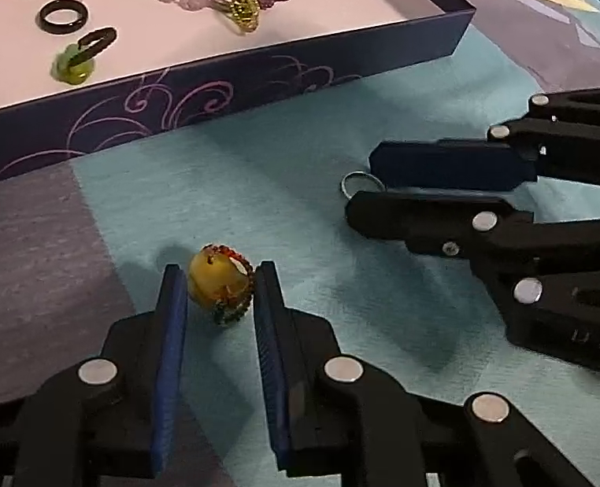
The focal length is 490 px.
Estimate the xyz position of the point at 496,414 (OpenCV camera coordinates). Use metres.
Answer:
(0.034, 0.030, 0.074)

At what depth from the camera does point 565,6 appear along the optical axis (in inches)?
14.08

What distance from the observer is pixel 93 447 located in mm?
67

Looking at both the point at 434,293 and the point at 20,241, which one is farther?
the point at 434,293

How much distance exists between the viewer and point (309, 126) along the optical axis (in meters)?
0.18

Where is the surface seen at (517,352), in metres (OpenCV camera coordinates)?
(0.078, 0.041, 0.158)

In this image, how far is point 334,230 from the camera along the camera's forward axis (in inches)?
6.39

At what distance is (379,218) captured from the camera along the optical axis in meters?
0.16

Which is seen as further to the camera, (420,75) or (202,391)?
(420,75)

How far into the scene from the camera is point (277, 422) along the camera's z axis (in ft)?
0.26

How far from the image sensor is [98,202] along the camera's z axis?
0.462 feet

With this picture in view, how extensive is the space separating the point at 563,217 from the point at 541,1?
249mm

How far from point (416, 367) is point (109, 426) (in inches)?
3.92

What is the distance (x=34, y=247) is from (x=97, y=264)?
0.02m

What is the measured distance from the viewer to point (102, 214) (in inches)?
5.48

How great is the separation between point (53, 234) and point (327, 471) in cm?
10.3

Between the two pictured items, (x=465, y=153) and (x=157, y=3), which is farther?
(x=157, y=3)
